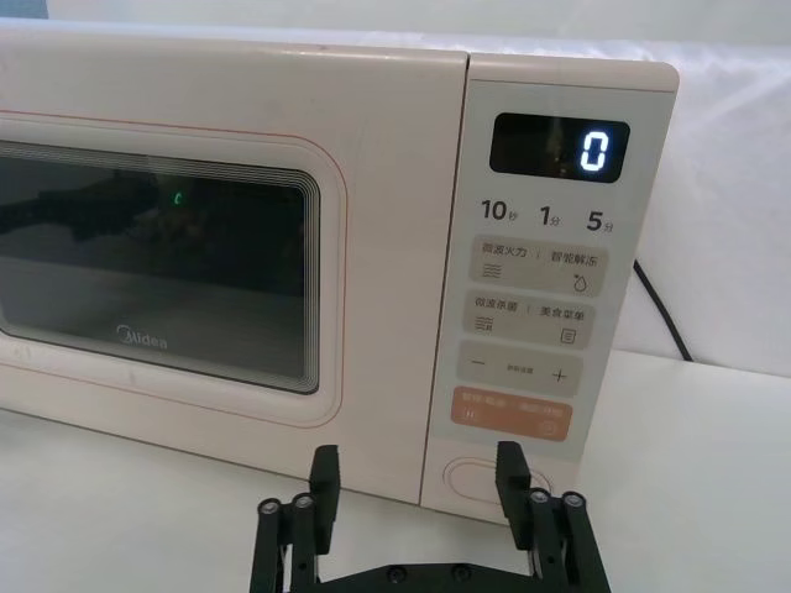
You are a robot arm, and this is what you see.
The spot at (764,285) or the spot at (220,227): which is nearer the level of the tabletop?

the spot at (764,285)

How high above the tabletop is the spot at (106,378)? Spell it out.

six centimetres

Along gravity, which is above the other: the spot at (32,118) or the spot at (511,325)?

the spot at (32,118)

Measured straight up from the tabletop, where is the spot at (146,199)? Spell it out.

eighteen centimetres

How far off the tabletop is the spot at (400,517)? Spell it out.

zero centimetres

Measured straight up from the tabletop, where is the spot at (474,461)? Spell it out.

six centimetres

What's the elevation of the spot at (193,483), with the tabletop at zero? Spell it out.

zero centimetres

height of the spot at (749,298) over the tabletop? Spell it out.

eight centimetres

